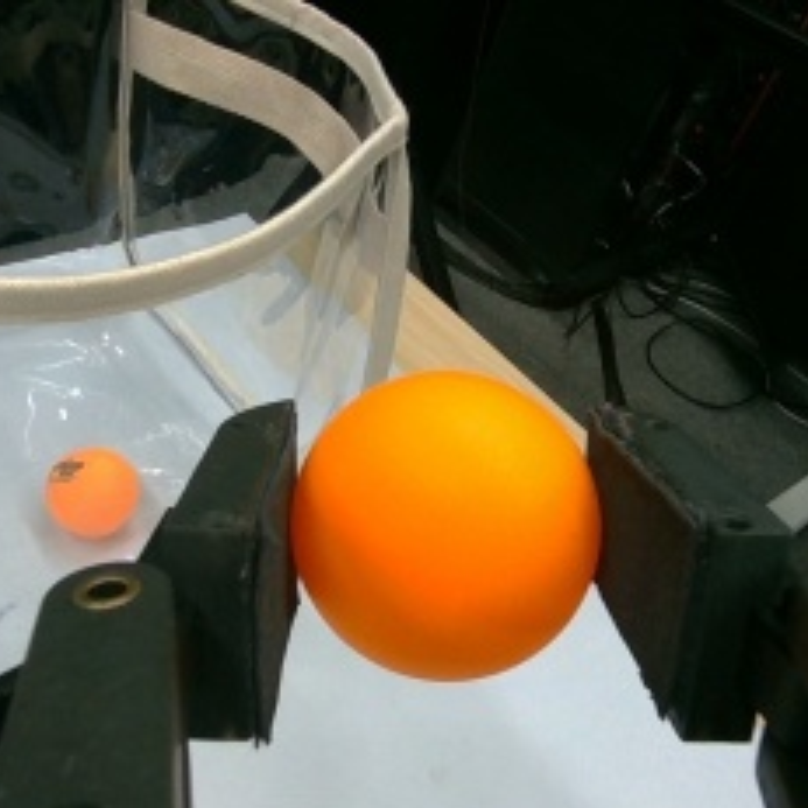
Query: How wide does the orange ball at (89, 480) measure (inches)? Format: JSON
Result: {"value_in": 1.5}
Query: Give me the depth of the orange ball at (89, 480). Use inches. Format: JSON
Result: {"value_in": 12.9}
